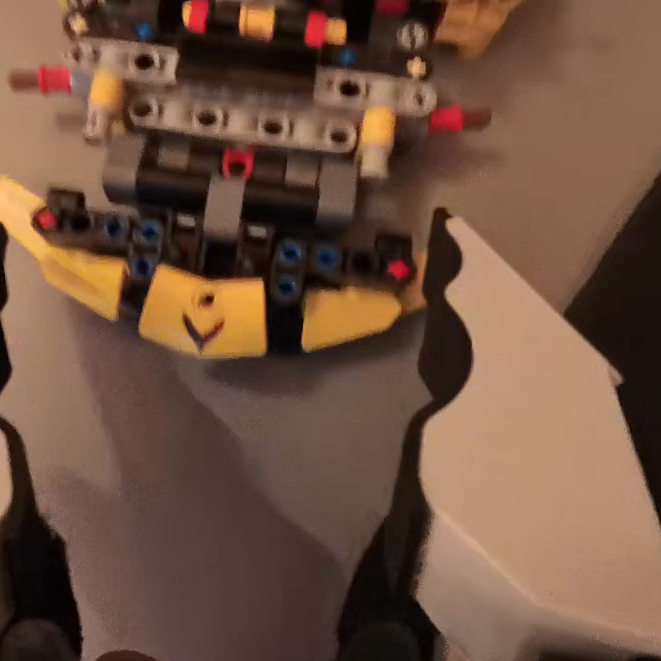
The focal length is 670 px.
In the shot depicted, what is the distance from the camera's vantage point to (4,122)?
16.8 centimetres

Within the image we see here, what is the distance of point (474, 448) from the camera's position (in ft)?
0.28

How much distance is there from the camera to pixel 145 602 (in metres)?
0.16

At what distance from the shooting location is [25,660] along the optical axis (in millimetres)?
57

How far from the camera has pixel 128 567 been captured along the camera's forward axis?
6.14 inches

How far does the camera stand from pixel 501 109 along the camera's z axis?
7.38 inches

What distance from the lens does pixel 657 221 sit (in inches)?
6.96

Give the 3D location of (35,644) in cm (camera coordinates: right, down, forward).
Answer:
(-2.6, 2.7, 5.8)

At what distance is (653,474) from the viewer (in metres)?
0.08

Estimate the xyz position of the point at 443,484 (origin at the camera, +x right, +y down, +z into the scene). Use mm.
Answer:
(11, 17, 79)

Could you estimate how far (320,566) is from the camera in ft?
0.53
